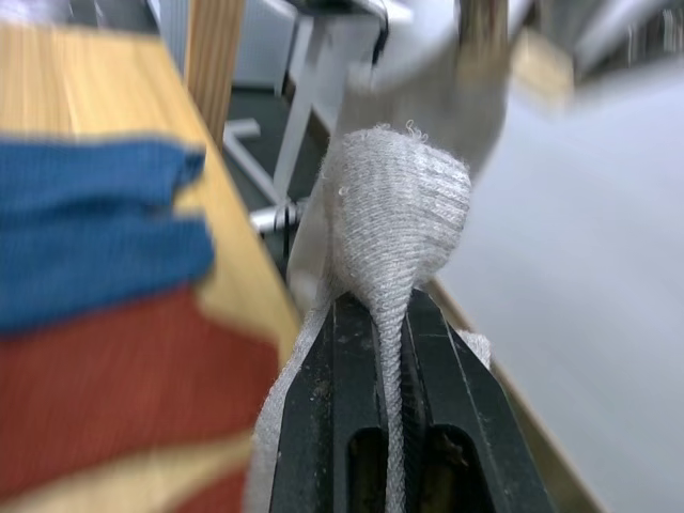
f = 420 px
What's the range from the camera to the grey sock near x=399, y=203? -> 0.080 m
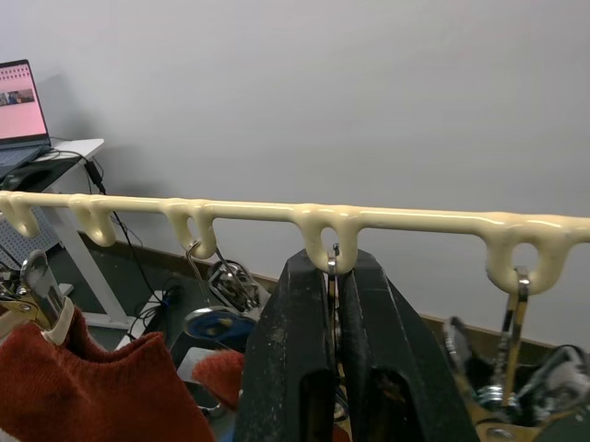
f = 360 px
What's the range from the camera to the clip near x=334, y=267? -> 0.083 m
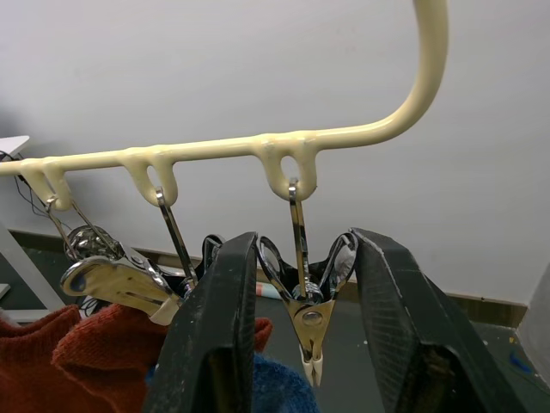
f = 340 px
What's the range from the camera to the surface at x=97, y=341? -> 0.124 m
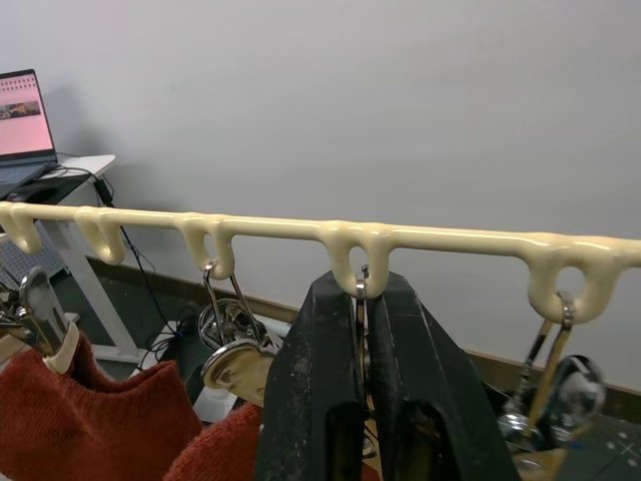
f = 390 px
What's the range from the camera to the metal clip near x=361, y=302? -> 0.083 m
